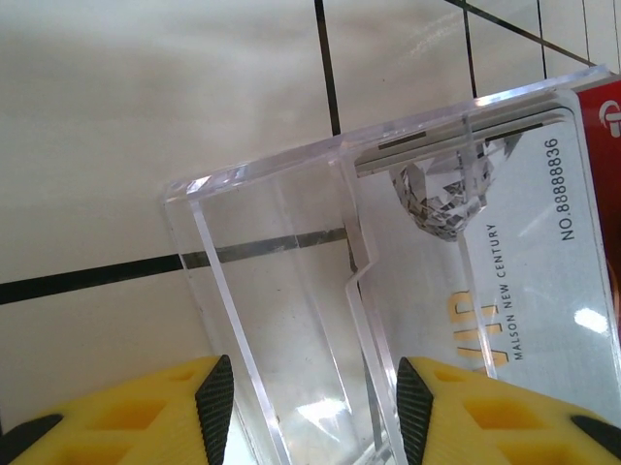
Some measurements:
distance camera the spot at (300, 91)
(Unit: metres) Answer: approximately 0.121 metres
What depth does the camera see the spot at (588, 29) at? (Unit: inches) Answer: approximately 12.4 inches
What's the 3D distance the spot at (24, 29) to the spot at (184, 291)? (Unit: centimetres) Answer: approximately 6.4 centimetres
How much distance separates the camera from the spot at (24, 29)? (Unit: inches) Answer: approximately 3.0 inches
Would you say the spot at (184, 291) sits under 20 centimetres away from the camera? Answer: yes
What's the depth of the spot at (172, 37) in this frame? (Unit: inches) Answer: approximately 3.8 inches
